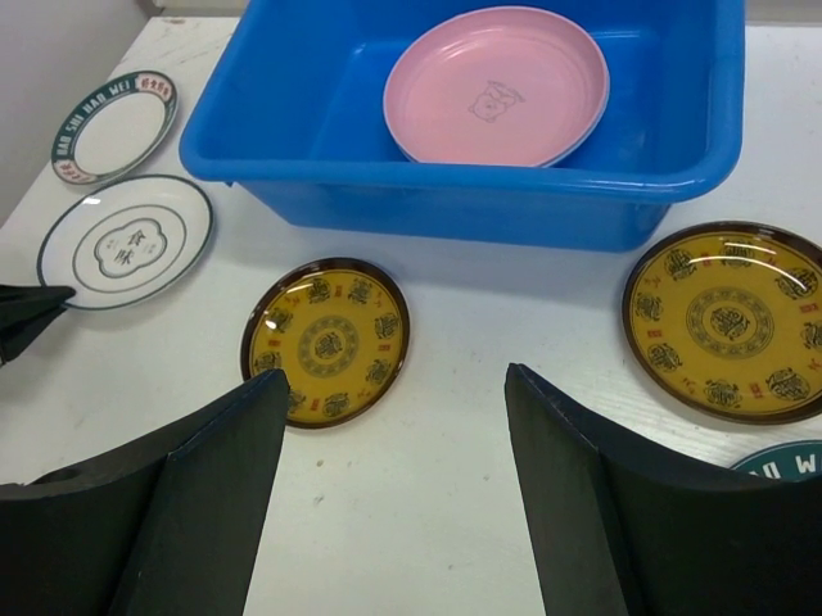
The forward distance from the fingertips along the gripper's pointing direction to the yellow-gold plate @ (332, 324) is 0.19 m.
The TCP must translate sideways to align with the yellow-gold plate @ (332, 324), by 0.06 m left.
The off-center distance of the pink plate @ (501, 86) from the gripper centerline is 0.09 m right.
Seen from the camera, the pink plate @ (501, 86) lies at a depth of 0.47 m.
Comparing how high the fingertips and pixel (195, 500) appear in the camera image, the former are higher.
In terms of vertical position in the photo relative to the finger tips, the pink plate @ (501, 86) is further up.
